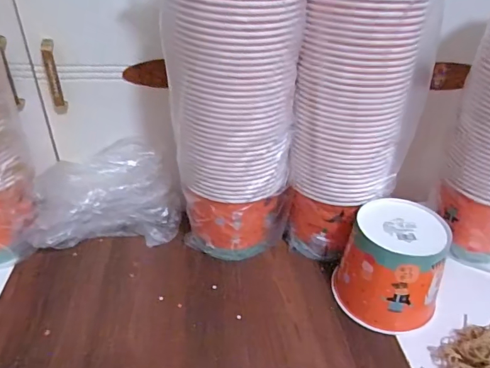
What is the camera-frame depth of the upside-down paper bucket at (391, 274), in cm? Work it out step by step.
Edges: (419, 204), (369, 329)
Real size across the view ≈ 19.7 cm
Size in pixels = sqrt((419 - 369)^2 + (329 - 204)^2) = 135 px
Focal length ≈ 410 px
Distance from the camera = focal length * real size / size in pixels = 410 * 19.7 / 135 = 59.8 cm
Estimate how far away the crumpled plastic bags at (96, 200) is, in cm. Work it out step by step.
Edges: (36, 196), (181, 196)
Real size across the view ≈ 24.1 cm
Size in pixels = 181 - 36 = 145 px
Distance from the camera = focal length * real size / size in pixels = 410 * 24.1 / 145 = 68.1 cm
